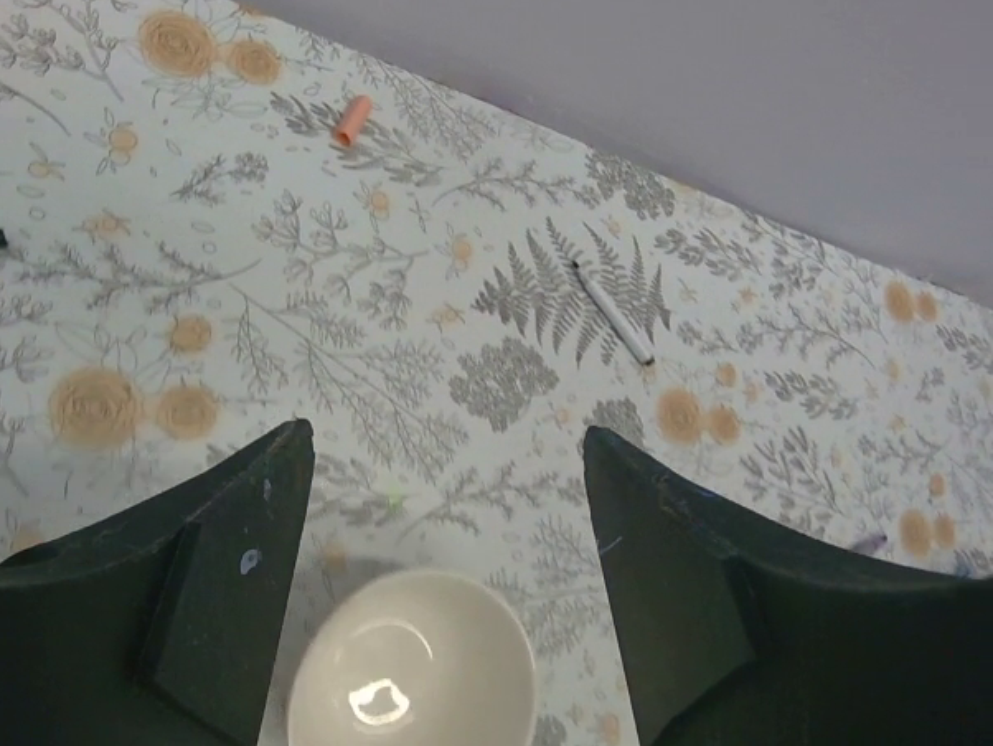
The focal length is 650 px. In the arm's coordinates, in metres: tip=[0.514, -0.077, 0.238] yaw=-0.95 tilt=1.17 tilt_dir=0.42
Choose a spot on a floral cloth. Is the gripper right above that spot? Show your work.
Floral cloth: at (218, 273)
Going straight down, the gripper lands at: (275, 486)
Error right in the image ≈ -0.037 m
Error up in the image ≈ 0.109 m
Image right, in the arm's axes = (cos(yaw), sin(yaw)) = (cos(-0.95), sin(-0.95)) = (0.582, -0.813)
Image up, in the arm's axes = (-sin(yaw), cos(yaw)) = (0.813, 0.582)
Move = error right × image right + error up × image up = -0.037 × (0.582, -0.813) + 0.109 × (0.813, 0.582) = (0.067, 0.094) m
New position = tip + move = (0.514, -0.077) + (0.067, 0.094) = (0.581, 0.017) m
Length of the move = √(0.067² + 0.094²) = 0.115 m
Lined up (within 0.02 m)? 0.115 ≥ 0.02, so no
